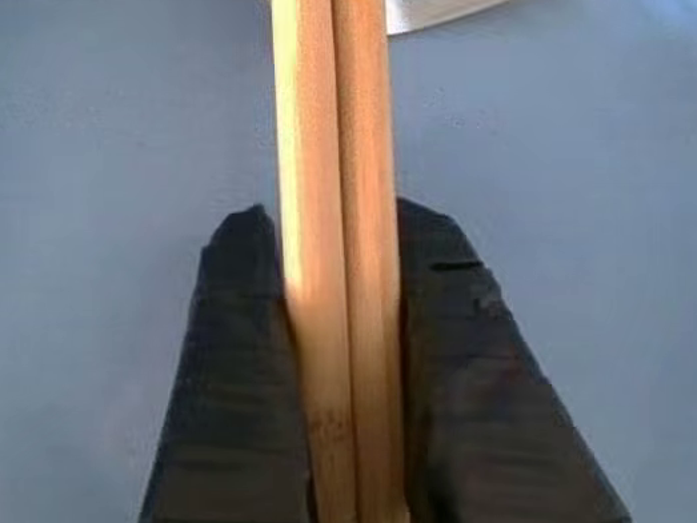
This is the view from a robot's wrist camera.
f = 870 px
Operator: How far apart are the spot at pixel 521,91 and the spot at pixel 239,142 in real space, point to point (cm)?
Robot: 4.6 centimeters or so.
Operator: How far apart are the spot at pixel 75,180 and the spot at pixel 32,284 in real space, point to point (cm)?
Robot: 1.6 centimeters or so.
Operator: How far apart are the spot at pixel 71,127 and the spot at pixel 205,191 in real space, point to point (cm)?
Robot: 2.2 centimeters or so.
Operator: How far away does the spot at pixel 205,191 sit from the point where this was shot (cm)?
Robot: About 12.7 centimeters from the camera.
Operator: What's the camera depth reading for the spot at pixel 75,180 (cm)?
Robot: Close to 12.2 centimeters.
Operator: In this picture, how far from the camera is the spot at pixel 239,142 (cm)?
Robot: 12.8 centimeters from the camera.
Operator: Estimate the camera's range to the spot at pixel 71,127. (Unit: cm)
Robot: Somewhere near 12.2 centimeters.
